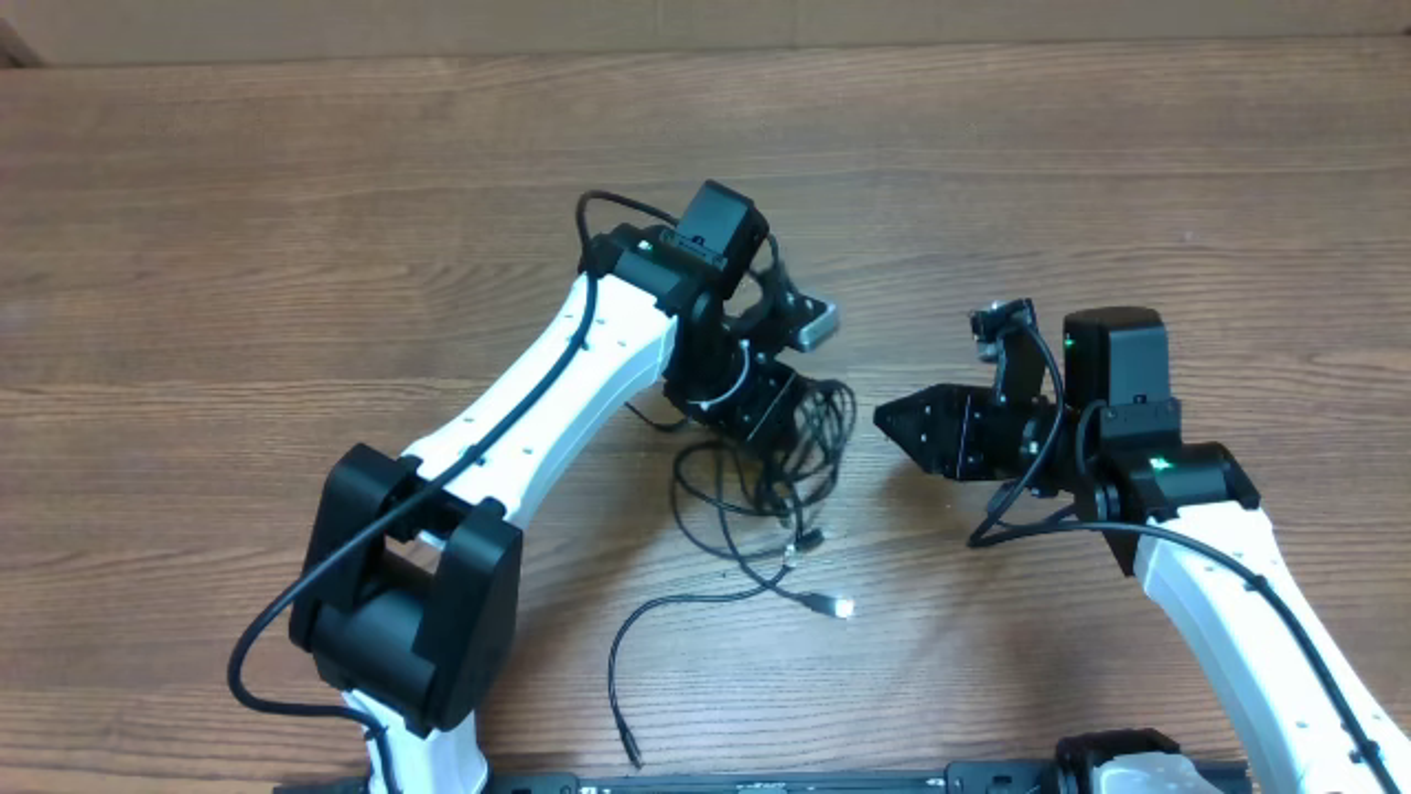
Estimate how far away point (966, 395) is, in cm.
69.9
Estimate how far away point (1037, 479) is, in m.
0.69
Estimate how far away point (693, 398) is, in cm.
72.0
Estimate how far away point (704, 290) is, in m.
0.61
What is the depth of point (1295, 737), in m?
0.45
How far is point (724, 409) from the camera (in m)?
0.73
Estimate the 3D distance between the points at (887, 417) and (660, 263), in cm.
27.1
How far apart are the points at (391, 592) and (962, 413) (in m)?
0.40
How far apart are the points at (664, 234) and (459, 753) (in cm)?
35.5
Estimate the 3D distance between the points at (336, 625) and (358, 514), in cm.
6.4
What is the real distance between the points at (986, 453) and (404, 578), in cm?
41.3
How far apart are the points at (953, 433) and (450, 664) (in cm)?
40.9
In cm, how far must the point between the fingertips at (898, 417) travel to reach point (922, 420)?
2.1
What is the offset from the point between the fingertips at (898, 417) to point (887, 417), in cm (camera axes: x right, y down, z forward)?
-1.3, 0.0, -2.2
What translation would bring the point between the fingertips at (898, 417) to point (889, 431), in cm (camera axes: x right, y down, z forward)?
-1.2, 1.0, -2.5
